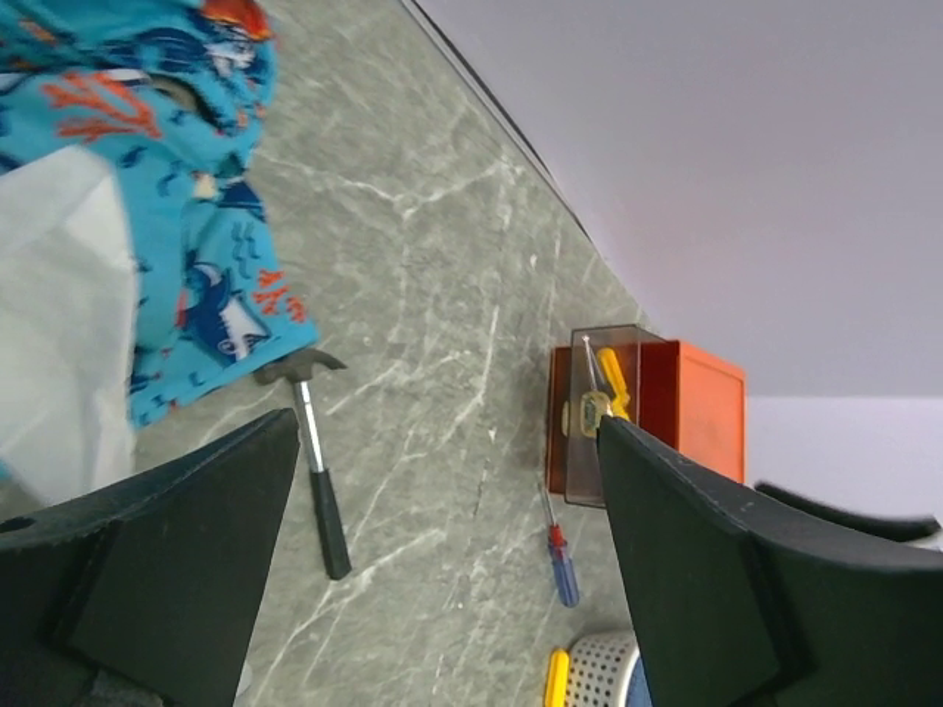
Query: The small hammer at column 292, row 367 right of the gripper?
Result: no
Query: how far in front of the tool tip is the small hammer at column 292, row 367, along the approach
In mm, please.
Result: 155 mm along the approach axis.
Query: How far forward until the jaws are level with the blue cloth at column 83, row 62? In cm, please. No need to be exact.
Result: Approx. 17 cm.
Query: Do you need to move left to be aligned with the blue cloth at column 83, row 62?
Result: yes
